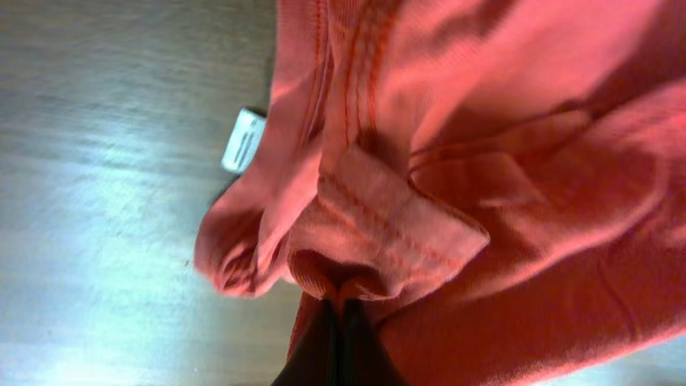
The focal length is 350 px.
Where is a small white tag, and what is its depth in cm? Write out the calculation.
Position in the image: (249, 129)
Edges: (231, 137), (258, 147)
Apparent span = √((258 - 231)² + (147 - 137)²) = 29 px
Physical span ≈ 1.3 cm
Depth = focal length · physical span / apparent span = 350 · 1.3 / 29 = 15.7 cm
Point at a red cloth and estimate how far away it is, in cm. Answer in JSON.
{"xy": [458, 193], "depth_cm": 16.4}
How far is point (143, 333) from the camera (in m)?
0.285
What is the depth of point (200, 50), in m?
0.130
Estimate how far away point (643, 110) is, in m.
0.153
